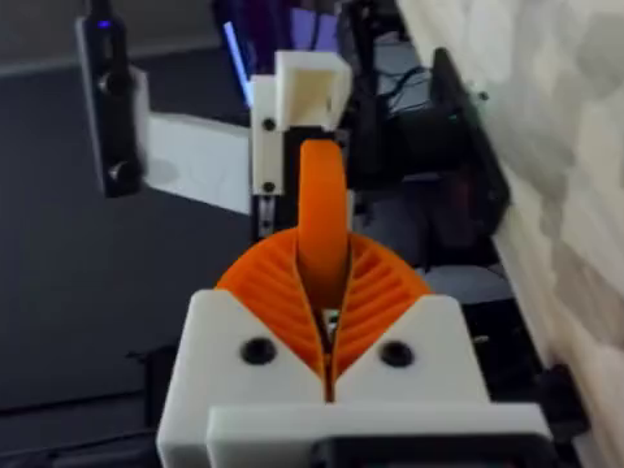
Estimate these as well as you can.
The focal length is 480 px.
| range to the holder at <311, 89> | 24.1 cm. |
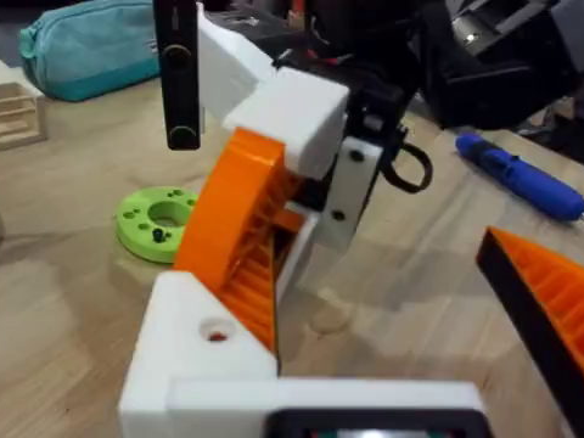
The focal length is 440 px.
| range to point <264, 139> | 15.2 cm. |
